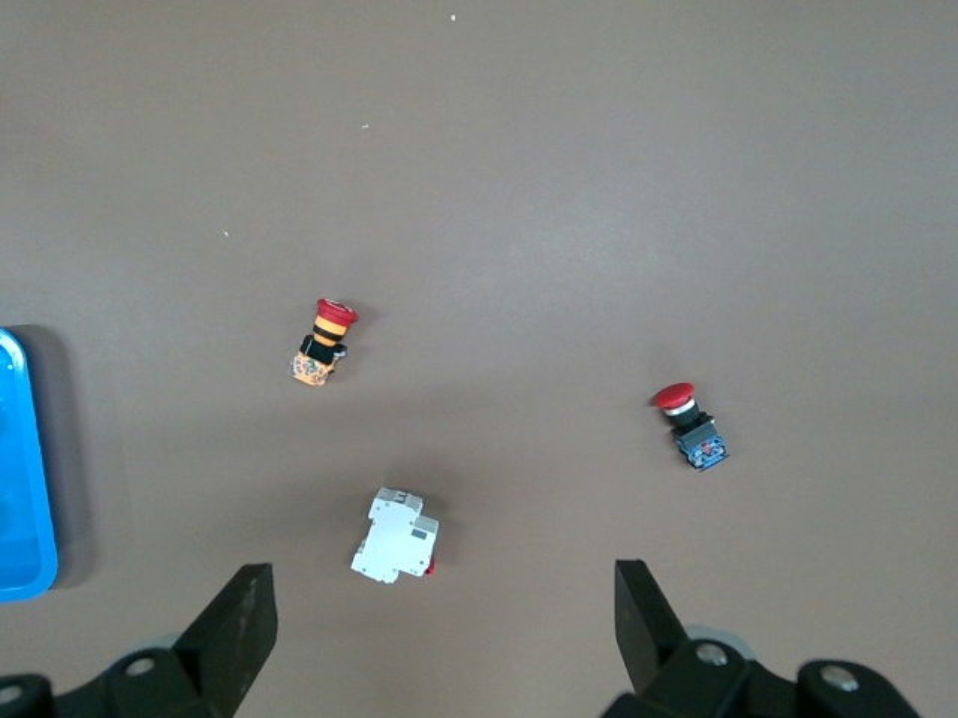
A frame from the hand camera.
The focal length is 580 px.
Looking from the camera, where would a wedge on the orange-black button at (x=321, y=343) stop it from drifting sideways into the red push button at (x=689, y=425), right or left?
Right.
Suppose a half-photo thumbnail must include the red push button at (x=689, y=425). Which half, right or left, should it show?
Right.
Measuring in pixels up from the bottom edge of the photo, is the orange-black button at (x=321, y=343) at a greater height than the white circuit breaker at (x=394, y=536)?
Yes.
Of the two sideways gaps around the orange-black button at (x=321, y=343), is the gap to the left border the smaller one?
Yes.
